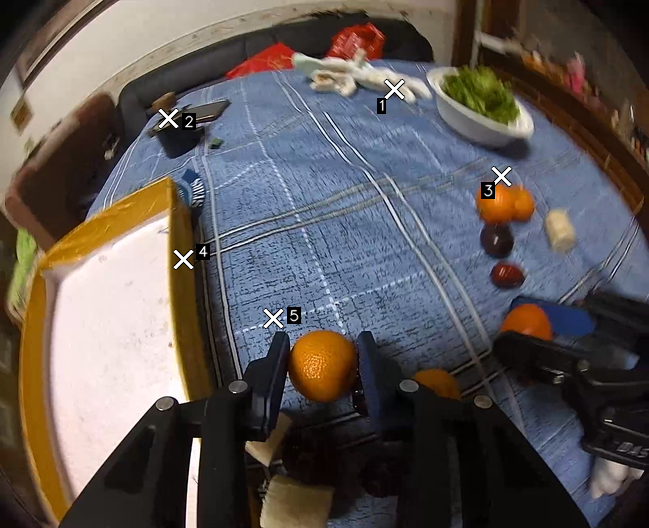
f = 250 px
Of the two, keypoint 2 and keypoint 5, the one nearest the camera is keypoint 5.
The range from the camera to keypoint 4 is 0.143 m.
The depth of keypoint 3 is 0.186 m.
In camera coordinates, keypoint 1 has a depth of 0.296 m.
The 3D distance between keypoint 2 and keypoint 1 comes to 0.336 m.
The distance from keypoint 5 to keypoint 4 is 0.071 m.
